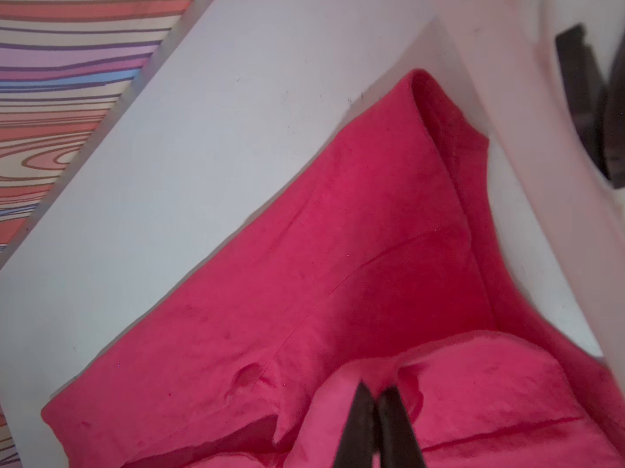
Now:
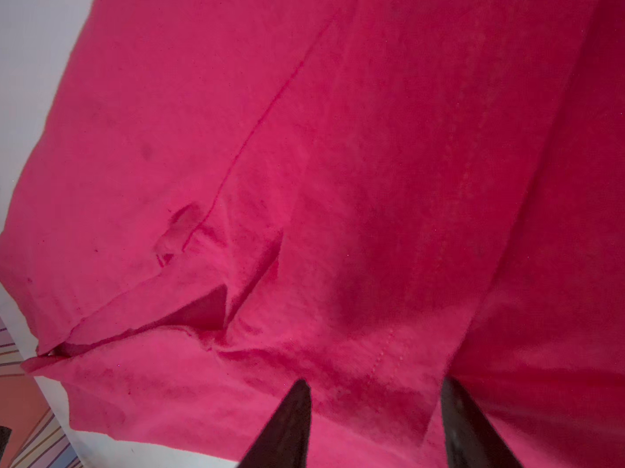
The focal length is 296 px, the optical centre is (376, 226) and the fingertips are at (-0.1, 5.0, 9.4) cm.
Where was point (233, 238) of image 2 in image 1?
[282, 383]
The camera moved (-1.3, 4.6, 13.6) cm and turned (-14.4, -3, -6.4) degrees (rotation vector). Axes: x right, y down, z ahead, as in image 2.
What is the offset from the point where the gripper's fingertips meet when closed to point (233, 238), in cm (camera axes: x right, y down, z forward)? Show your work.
Same point in image 1: (282, 383)
Lens distortion: small
With the camera's turn undone = (282, 383) rotated by (14.4, 3, 6.4) degrees = (295, 287)
Disparity in x = 295 - 233 = 62 px
Pixels from centre = 295 - 376 = -81 px
Depth = (focal length * move right - pixels from centre * move ahead) / disparity = (296 * (-1.3) - (-81) * 13.6) / 62 = (-384.8 - (-1101.6)) / 62 = 716.8 / 62 = 11.6 cm
Right of the camera = (x - centre x) * depth / focal length = (233 - 376) * 11.6 / 296 = -5.6 cm
Down from the camera = (y - centre y) * depth / focal length = (238 - 226) * 11.6 / 296 = 0.5 cm
From the fingertips = (right, down, depth) - fingertips = (-5.6, 0.5, 11.6) - (-0.1, 5.0, 9.4) = (-5.5, -4.5, 2.2) cm
If I closed now, would that point be between the fingertips? no
